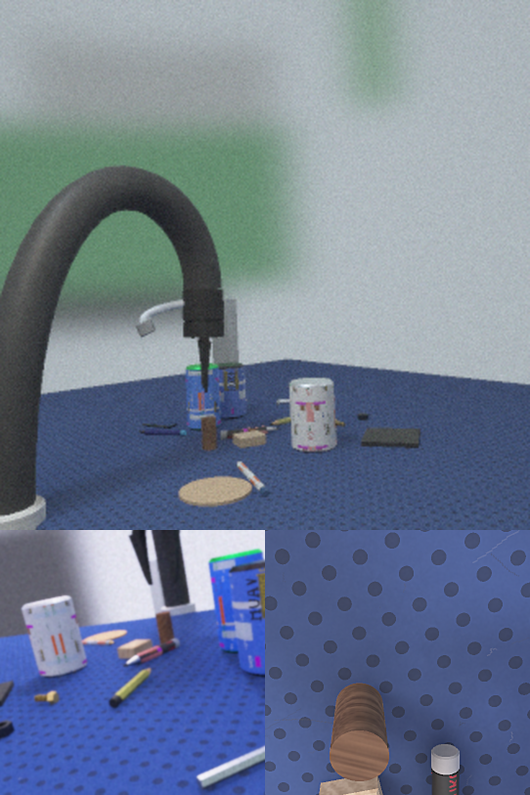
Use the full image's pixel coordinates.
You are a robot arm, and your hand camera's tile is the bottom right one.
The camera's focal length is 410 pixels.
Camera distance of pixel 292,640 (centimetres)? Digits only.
20.2
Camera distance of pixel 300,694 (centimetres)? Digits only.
21.2
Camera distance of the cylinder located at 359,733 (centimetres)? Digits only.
16.5
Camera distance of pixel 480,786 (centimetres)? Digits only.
24.1
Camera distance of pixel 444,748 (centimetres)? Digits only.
22.4
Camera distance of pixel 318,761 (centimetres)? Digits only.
22.7
